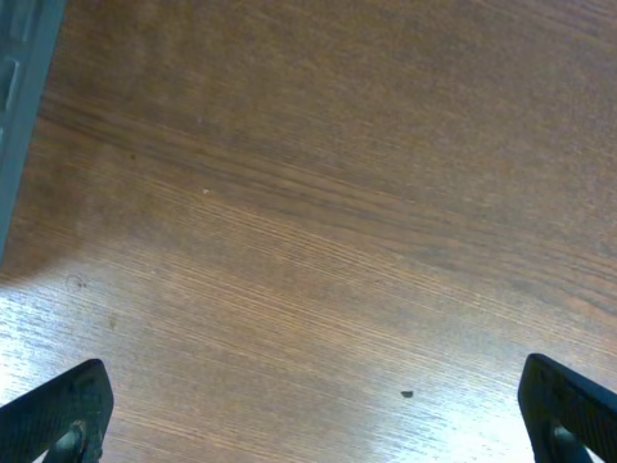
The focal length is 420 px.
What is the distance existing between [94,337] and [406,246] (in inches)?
8.76

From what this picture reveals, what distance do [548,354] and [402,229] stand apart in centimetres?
13.8

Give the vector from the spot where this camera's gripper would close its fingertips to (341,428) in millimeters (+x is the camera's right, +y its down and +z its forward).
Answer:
(22, 106, 200)

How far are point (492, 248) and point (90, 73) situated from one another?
29.0 cm

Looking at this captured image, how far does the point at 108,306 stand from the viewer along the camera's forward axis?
0.285m

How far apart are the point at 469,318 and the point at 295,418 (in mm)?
141

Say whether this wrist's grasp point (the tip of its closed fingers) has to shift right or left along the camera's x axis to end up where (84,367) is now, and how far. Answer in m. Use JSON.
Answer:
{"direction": "left", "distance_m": 0.048}

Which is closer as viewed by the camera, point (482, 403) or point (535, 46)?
point (535, 46)

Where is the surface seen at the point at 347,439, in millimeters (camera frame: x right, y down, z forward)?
(28, 148, 295)

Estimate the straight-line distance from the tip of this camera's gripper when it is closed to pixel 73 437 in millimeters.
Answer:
50

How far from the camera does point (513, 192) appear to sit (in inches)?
10.97

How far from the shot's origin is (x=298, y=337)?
28.8 centimetres

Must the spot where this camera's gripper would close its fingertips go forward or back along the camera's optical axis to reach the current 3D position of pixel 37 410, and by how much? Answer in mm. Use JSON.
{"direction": "back", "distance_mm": 23}

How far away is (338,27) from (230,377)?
24.5 centimetres

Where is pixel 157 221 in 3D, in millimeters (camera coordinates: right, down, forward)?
(-100, -6, 280)

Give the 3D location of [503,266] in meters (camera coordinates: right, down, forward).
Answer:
(0.134, 0.024, 0.284)

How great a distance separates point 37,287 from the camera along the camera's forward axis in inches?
11.18

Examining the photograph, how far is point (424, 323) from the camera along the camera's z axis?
0.942 feet

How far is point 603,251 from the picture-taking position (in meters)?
0.283

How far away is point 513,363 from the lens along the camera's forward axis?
290mm

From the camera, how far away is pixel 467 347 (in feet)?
0.948

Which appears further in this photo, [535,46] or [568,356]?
[568,356]

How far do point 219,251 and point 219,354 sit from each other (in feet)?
0.235

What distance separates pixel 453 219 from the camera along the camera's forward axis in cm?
28.0
